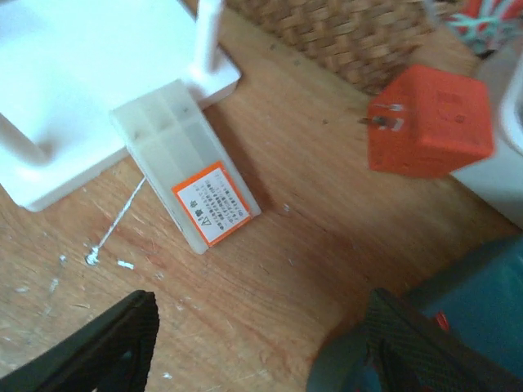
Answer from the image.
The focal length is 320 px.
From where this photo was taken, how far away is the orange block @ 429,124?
19.9 cm
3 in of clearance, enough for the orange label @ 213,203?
yep
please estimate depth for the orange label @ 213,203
19.1 cm
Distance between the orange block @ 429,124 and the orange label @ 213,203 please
14.4 cm
